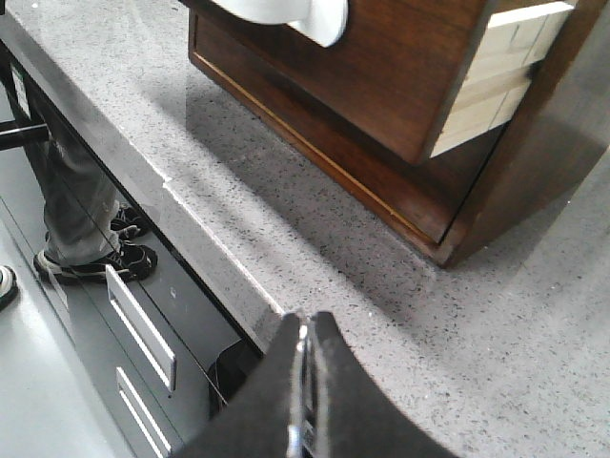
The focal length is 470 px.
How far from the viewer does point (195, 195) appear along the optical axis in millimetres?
337

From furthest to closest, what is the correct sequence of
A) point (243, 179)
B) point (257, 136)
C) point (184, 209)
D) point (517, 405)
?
1. point (257, 136)
2. point (243, 179)
3. point (184, 209)
4. point (517, 405)

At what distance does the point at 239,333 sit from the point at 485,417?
15.4 centimetres

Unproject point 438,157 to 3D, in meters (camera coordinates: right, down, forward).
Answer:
(0.083, -0.039, 0.296)

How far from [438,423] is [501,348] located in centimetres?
7.3

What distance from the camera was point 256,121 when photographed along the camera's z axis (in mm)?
426

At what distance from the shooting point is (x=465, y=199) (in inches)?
11.54

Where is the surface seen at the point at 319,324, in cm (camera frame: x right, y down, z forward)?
(0.2, 2.4, 10.4)

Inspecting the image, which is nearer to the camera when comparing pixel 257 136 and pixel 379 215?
pixel 379 215

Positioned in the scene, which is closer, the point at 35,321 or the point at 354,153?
the point at 354,153

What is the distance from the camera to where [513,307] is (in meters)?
0.315

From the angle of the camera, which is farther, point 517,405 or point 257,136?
point 257,136

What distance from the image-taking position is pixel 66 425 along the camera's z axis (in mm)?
1052

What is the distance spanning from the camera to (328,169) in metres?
0.373

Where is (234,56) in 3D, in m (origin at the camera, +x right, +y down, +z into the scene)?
(-0.066, -0.146, 0.423)

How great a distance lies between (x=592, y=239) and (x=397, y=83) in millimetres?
289

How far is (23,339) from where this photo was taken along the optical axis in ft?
3.900

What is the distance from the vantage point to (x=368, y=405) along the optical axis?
74 millimetres

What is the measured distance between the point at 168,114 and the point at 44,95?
0.178 meters

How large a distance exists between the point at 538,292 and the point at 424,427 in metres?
0.150

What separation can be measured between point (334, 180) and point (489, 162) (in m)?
0.135

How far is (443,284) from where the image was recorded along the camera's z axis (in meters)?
0.317

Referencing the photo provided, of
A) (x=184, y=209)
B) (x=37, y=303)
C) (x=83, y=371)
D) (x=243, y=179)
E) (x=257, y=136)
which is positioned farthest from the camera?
(x=37, y=303)
